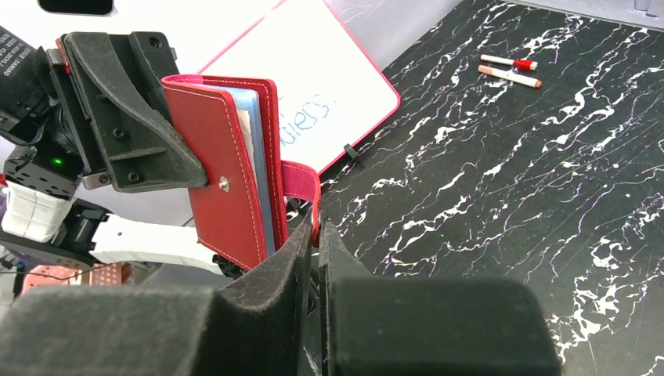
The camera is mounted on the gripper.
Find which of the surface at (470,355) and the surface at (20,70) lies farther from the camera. surface at (20,70)
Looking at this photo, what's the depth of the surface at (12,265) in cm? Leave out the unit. 103.6
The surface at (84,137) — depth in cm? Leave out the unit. 22.0
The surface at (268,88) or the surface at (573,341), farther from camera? surface at (573,341)
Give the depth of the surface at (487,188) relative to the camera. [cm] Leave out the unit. 53.3
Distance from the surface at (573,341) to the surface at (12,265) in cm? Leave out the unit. 142.4
